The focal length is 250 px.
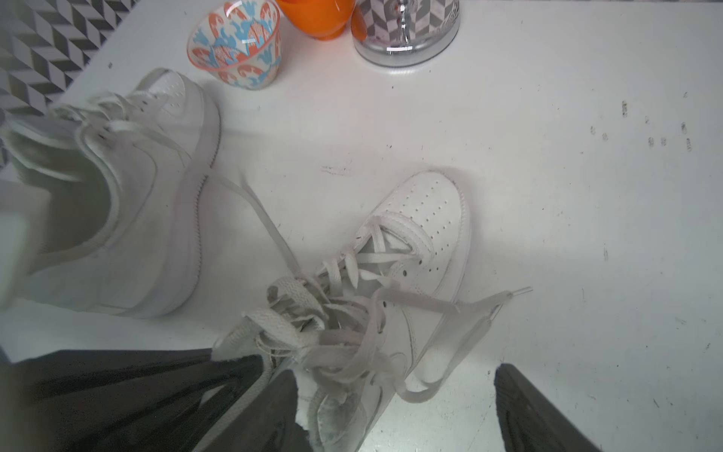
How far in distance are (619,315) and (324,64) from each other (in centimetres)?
41.4

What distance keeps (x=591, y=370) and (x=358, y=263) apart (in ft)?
0.644

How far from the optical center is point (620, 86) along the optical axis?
0.925 ft

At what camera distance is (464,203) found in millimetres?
210

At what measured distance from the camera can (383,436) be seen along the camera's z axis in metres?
0.198

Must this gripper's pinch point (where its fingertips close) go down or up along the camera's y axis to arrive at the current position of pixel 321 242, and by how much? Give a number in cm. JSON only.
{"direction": "up", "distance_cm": 4.2}

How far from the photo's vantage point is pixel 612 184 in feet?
0.801

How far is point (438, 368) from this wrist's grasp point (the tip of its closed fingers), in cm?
13.6

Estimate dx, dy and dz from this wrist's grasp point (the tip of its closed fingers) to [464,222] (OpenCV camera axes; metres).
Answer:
(0.073, -0.059, 0.111)

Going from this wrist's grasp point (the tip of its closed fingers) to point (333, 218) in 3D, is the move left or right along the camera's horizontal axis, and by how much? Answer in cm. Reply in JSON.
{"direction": "left", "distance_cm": 4.3}

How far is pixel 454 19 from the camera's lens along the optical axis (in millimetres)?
323

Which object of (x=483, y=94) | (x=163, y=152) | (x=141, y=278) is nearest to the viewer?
(x=141, y=278)

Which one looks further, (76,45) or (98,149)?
(76,45)

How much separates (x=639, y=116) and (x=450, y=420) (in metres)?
0.342

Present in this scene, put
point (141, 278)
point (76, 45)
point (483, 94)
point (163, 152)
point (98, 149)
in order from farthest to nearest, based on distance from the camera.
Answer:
point (76, 45) > point (483, 94) > point (163, 152) > point (141, 278) > point (98, 149)

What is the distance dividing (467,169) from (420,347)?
0.177 m

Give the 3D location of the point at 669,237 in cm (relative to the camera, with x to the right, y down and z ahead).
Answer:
(25.9, 0.3, 22.1)

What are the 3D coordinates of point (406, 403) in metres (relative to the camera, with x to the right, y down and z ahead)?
(0.025, 0.127, 0.203)

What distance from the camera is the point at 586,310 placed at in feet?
0.689

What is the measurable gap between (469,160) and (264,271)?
0.239m

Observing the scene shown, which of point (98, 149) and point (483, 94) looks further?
point (483, 94)

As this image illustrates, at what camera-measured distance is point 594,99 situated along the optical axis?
280 millimetres

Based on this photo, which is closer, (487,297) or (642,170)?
(487,297)

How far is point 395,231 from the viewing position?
0.195 metres

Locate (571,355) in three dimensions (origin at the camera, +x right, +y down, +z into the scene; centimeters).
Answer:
(15.6, 9.0, 20.1)

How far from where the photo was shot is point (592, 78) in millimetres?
290

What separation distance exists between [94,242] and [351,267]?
197 mm
